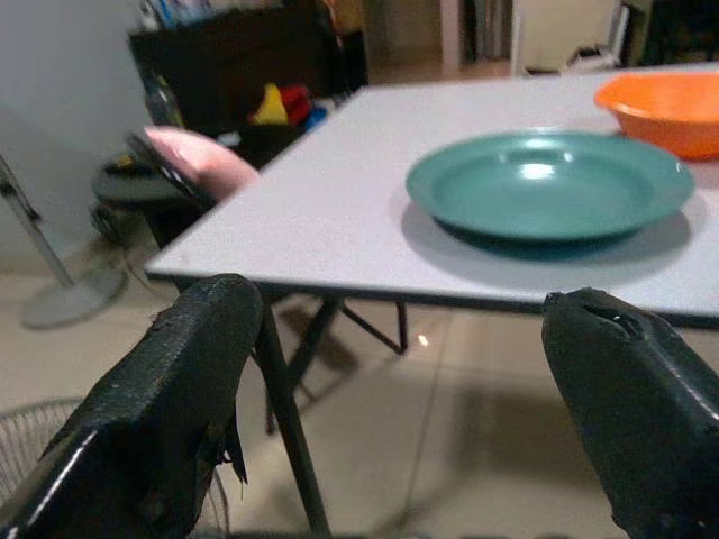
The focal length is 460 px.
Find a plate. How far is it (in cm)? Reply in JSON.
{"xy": [549, 183], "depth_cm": 45.1}
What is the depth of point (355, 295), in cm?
38.7
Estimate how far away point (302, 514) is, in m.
0.866
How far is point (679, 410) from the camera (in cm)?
6.1
